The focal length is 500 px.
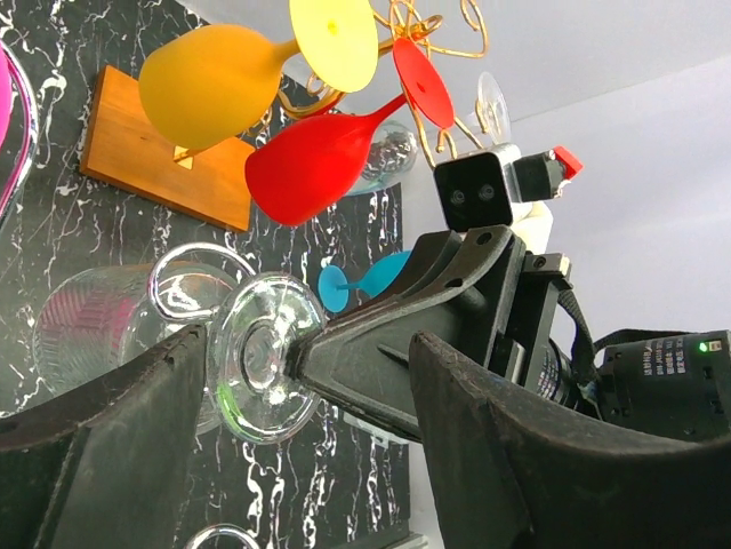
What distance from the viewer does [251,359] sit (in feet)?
0.498

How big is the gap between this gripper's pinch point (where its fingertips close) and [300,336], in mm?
24

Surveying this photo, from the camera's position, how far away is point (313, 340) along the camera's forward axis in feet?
0.559

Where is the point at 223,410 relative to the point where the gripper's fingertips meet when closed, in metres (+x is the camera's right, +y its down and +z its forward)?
(-0.024, 0.021, -0.005)

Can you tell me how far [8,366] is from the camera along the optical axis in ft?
1.290

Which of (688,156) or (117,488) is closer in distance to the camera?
(117,488)

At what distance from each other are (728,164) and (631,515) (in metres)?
0.841

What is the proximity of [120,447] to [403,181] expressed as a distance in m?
1.015

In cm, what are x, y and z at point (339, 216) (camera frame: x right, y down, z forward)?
(-4.5, -9.6, 83.0)

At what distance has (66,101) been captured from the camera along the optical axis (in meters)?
0.466

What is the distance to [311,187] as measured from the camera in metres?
0.408

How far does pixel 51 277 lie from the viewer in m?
0.433

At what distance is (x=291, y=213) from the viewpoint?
42.9 cm

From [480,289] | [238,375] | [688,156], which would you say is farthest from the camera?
[688,156]

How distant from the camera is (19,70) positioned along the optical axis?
0.415m

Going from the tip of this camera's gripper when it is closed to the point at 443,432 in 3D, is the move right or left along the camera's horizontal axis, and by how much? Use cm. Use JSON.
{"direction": "right", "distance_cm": 3.5}

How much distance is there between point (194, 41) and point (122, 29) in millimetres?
286

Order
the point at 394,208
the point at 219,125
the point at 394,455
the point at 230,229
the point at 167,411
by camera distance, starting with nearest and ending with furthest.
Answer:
the point at 167,411, the point at 219,125, the point at 230,229, the point at 394,455, the point at 394,208

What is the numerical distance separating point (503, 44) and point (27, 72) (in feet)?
2.033

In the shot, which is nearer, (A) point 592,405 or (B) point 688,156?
(A) point 592,405

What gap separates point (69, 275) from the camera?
0.447 m

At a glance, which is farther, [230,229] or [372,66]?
[230,229]

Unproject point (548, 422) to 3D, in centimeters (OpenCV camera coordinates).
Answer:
(2.9, 2.4, 8.1)

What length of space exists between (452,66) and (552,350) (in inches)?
25.38

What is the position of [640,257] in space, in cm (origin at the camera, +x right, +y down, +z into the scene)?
(40.6, -2.4, 77.7)

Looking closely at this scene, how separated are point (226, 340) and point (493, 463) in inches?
3.46

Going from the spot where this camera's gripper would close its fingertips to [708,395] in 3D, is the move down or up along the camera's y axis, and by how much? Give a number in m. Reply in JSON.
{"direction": "down", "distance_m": 0.033}
